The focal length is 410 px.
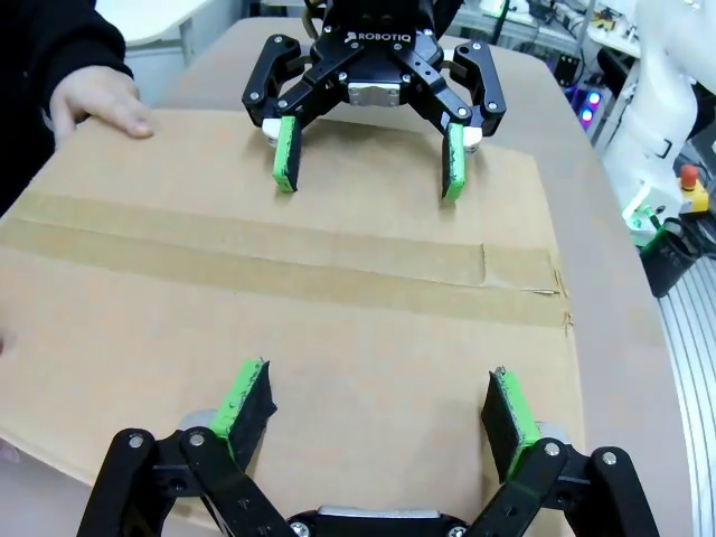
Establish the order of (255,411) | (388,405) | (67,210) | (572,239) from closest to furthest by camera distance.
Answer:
1. (255,411)
2. (388,405)
3. (67,210)
4. (572,239)

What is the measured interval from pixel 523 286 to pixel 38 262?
0.813 feet

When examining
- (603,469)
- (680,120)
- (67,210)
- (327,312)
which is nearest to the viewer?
(603,469)

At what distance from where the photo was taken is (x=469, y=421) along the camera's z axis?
14.0 centimetres

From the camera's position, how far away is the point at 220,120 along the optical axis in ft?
0.83

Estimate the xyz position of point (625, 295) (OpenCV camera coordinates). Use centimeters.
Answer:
(24.5, 2.0, 31.9)

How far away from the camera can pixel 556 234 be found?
1.173 ft

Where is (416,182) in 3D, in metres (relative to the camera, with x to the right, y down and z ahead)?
(0.032, -0.051, 0.224)

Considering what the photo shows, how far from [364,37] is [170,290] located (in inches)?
7.09

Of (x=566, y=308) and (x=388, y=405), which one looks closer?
(x=388, y=405)

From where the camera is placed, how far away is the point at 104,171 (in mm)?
214

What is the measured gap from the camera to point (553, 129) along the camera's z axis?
18.82 inches

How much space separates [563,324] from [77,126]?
0.36 metres

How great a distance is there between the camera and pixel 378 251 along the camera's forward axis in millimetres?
189

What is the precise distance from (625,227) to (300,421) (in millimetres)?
404

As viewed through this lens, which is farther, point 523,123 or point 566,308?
point 523,123

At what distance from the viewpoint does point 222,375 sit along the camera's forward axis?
14.7 centimetres

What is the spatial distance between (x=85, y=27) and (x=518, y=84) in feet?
1.90

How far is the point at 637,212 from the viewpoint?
55.0cm

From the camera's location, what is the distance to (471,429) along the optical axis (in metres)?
0.14

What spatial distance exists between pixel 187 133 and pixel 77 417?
0.19 metres

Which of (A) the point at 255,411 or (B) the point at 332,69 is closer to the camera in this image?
(A) the point at 255,411

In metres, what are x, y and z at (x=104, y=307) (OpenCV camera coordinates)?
(-0.115, 0.015, 0.159)
